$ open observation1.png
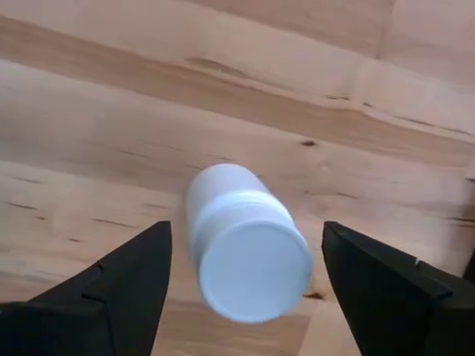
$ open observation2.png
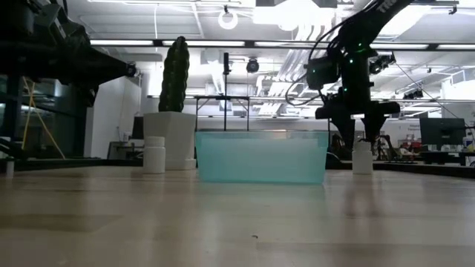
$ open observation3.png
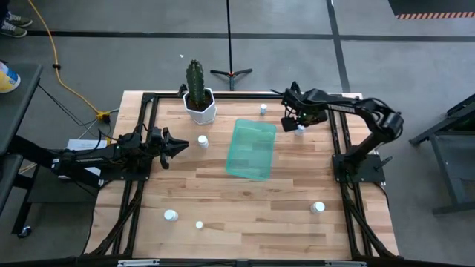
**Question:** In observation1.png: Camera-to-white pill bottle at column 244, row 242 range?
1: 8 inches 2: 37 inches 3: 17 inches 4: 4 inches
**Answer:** 4

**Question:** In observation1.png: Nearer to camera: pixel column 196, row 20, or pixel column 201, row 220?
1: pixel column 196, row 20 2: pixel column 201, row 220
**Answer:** 2

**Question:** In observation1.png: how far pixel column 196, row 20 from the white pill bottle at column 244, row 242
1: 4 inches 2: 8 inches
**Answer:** 1

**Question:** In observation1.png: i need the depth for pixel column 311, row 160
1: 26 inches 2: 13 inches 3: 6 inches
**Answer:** 3

